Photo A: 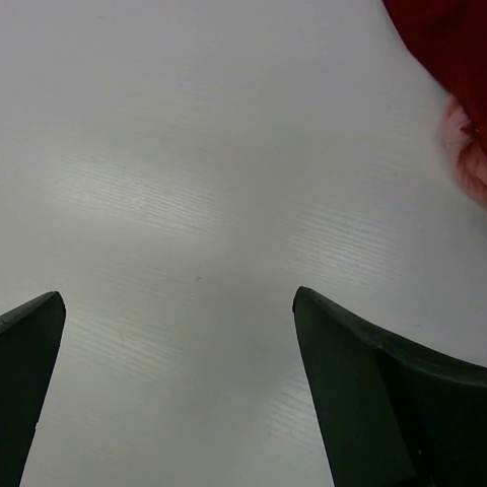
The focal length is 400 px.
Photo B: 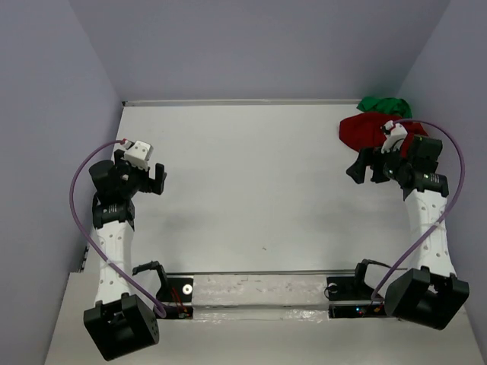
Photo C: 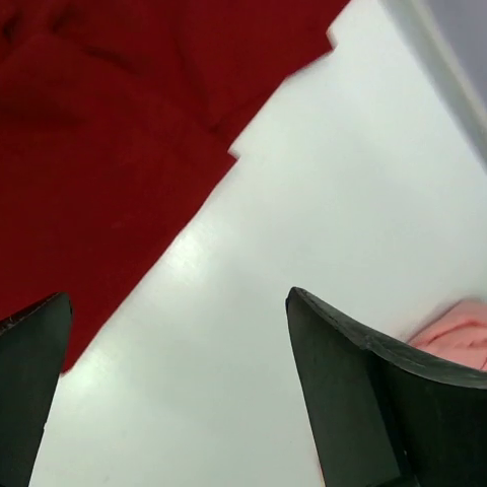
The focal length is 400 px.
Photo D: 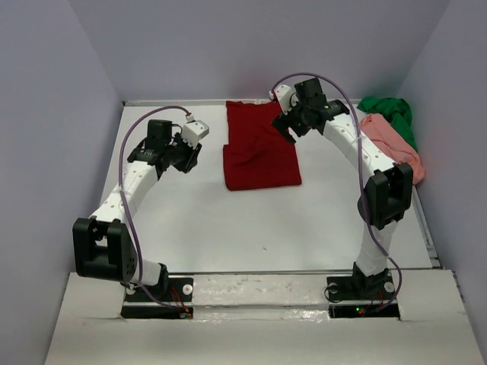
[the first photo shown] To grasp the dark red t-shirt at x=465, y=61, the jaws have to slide right.
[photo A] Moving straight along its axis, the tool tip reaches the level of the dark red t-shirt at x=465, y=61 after 194 millimetres.
